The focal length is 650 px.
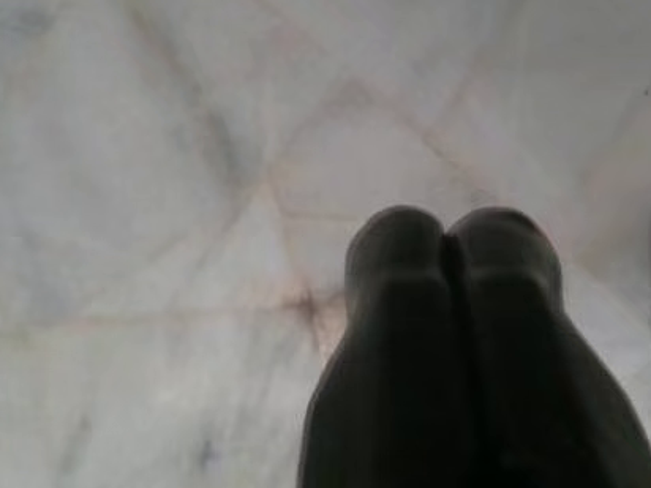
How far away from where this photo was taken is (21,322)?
0.78 meters

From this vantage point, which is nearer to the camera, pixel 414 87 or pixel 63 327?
pixel 414 87

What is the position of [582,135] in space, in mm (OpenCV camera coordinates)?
(237, -100, 570)

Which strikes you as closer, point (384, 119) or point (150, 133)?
point (384, 119)

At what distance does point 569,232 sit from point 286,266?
28.4 cm

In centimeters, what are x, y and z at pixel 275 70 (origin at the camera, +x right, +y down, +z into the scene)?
(-4.9, -17.5, 65.0)

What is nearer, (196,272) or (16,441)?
(196,272)

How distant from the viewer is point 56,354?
775 mm

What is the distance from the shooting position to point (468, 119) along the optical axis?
598 millimetres

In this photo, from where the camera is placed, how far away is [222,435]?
72.4cm

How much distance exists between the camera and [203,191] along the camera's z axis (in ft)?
2.27

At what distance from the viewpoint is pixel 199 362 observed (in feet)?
2.36

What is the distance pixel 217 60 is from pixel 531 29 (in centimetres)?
31.6

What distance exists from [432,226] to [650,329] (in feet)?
1.87

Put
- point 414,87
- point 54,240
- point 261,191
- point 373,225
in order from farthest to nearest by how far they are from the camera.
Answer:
point 54,240
point 261,191
point 414,87
point 373,225

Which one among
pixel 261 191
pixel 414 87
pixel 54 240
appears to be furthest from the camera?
pixel 54 240

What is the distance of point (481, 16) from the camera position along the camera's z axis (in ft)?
1.91

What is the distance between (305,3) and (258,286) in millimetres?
291

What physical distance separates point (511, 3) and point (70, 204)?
51.2 centimetres

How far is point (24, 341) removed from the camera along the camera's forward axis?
0.79m

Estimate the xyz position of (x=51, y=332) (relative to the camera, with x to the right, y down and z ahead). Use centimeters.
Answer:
(-30.7, 9.9, 77.2)

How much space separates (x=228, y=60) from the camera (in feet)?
2.18

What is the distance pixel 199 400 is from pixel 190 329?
0.08 m
